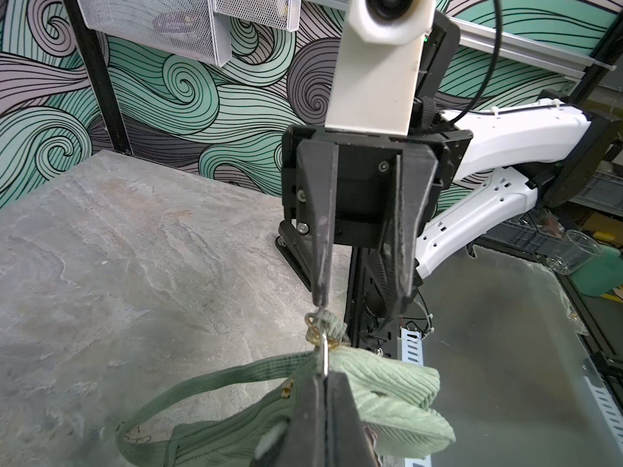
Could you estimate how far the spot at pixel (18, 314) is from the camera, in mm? 413 mm.
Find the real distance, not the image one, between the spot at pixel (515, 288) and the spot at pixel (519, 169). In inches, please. 14.9 in.
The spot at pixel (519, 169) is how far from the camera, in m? 0.380 m.
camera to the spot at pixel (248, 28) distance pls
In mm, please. 551 mm.
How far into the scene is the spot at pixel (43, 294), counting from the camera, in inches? 17.4 in.
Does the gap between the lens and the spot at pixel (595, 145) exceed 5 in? Yep.
